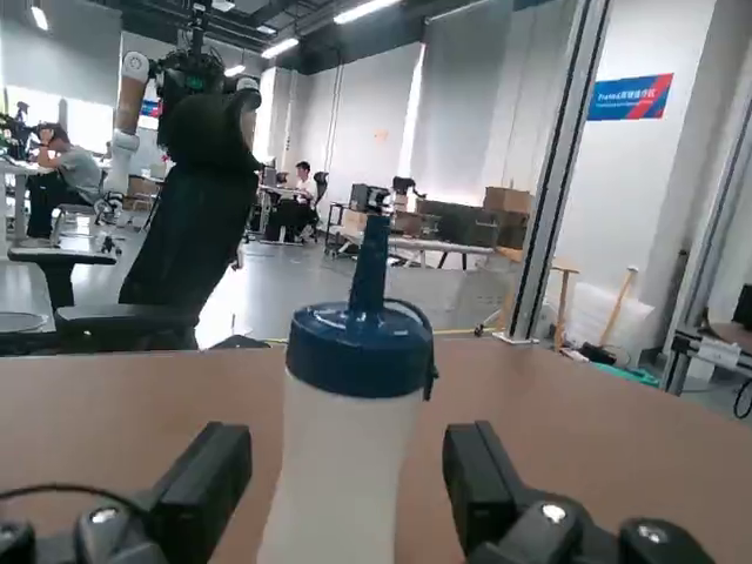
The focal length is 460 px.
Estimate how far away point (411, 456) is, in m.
0.375
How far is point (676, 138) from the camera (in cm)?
298.2
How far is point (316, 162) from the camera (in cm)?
647.5
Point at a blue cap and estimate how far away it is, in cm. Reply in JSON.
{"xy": [358, 347], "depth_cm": 14.7}
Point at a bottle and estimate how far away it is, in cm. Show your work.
Position in the image: (342, 471)
Opposite edges: (286, 385), (420, 404)
Size in pixels = √((420 − 286)² + (404 − 385)²) = 135 px
Real size ≈ 4.9 cm
Distance = focal length × real size / size in pixels = 460 × 4.9 / 135 = 16.7 cm
